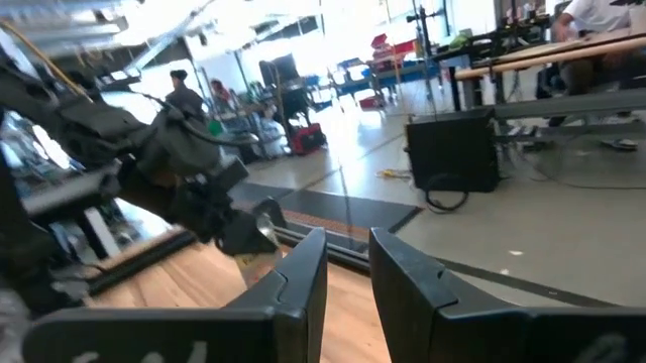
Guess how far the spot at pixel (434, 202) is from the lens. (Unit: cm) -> 237.8 centimeters
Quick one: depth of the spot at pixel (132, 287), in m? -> 0.621 meters
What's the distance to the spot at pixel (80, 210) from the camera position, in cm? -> 94.1 centimeters
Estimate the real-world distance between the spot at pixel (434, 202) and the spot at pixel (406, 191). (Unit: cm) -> 46.1 centimeters
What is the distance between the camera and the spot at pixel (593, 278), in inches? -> 56.7 inches
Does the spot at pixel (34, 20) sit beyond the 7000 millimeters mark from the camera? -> No
